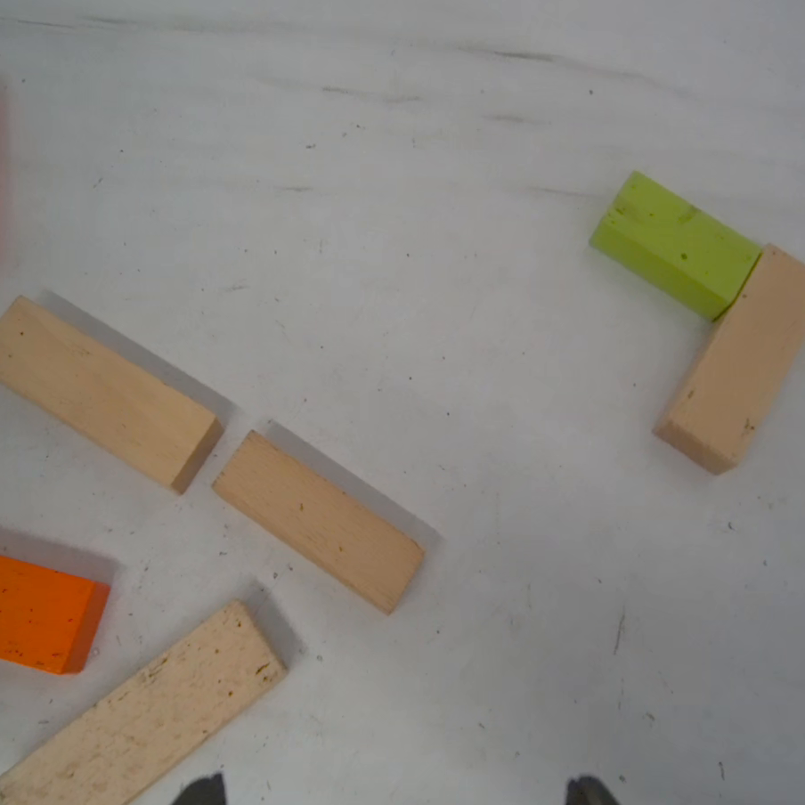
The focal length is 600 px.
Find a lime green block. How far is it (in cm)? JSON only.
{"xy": [687, 253], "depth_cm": 23.9}
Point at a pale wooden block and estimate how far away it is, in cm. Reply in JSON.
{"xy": [63, 791], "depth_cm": 18.1}
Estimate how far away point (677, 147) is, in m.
0.272
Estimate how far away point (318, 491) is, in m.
0.210
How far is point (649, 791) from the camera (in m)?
0.200
